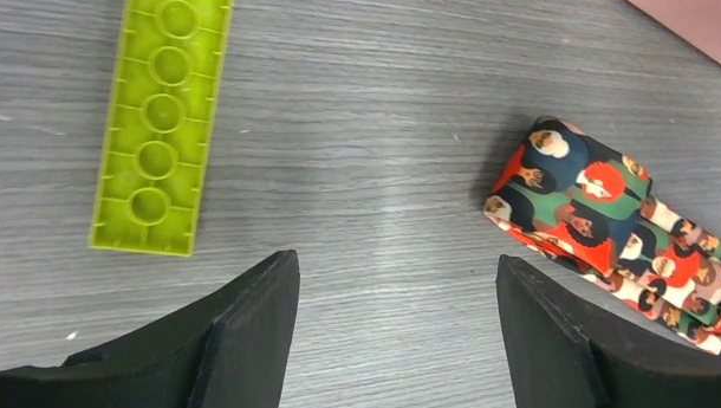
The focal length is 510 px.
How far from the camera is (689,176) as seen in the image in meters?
0.284

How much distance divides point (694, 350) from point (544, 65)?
194 millimetres

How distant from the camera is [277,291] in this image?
0.412ft

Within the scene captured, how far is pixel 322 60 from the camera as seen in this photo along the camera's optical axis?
206 millimetres

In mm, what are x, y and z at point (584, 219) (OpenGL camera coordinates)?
(94, -6, -207)

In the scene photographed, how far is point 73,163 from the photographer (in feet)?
0.601

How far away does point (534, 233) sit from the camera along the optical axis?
208 millimetres

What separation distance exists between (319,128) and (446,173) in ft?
0.203

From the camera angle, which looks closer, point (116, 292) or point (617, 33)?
point (116, 292)

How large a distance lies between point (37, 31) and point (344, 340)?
0.160 m

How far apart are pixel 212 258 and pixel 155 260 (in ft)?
0.065

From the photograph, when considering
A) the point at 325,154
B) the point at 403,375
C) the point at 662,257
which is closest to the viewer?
the point at 325,154

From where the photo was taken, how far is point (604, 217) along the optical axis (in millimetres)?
205

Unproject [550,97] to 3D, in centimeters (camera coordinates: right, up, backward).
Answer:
(9.4, 5.3, -24.4)

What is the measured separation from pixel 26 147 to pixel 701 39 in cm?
30.8

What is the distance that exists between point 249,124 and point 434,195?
0.086m

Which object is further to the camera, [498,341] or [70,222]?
[498,341]

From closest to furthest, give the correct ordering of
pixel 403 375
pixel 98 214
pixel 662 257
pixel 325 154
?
pixel 98 214
pixel 325 154
pixel 403 375
pixel 662 257

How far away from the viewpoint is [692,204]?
0.944 feet

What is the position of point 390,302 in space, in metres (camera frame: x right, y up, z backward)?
(0.014, -0.044, -0.230)

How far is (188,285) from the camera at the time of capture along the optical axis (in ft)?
0.659

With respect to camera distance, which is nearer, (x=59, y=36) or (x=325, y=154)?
(x=59, y=36)

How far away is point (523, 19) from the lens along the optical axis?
234 millimetres
